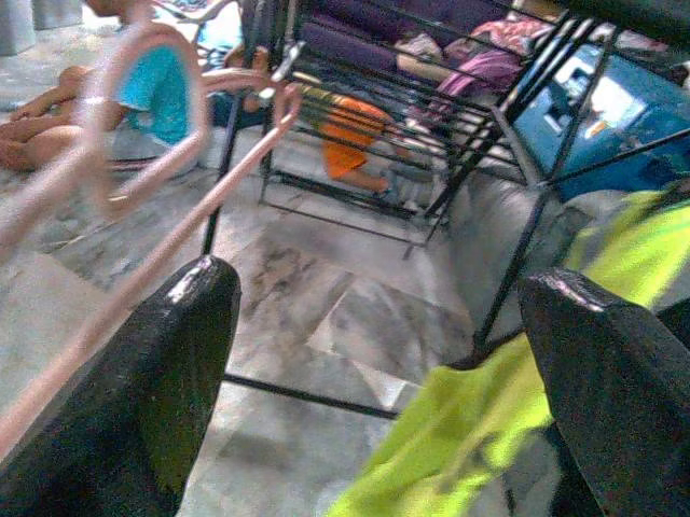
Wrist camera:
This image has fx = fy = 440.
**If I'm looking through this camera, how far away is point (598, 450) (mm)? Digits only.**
76

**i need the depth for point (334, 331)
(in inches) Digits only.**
41.3

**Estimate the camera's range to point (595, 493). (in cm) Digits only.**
7.6

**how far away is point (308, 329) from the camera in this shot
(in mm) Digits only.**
1033

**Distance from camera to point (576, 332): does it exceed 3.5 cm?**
Yes.

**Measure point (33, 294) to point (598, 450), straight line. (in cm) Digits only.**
107.7

